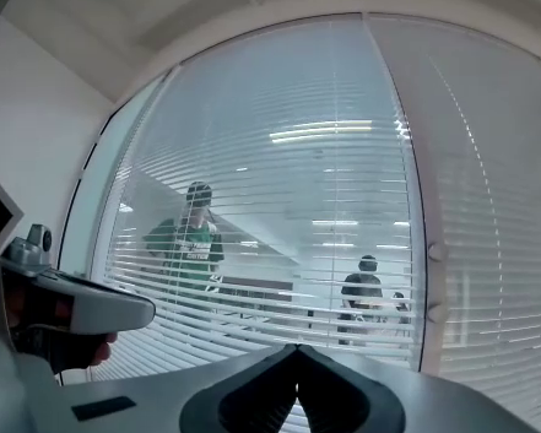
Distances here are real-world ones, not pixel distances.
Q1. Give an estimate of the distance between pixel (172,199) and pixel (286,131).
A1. 333mm

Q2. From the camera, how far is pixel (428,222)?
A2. 236mm

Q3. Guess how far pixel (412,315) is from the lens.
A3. 197mm

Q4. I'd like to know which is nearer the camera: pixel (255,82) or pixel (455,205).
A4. Pixel (455,205)

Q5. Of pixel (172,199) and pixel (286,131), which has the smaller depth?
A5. Pixel (286,131)

